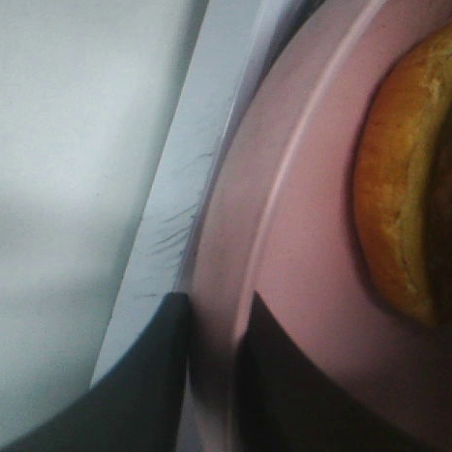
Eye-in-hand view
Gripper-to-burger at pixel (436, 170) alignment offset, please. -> right by 0.068 meters, up by 0.029 meters
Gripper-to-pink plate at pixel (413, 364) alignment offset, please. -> right by 0.086 meters, down by 0.063 meters
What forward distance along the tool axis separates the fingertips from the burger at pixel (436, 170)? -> 0.036 meters
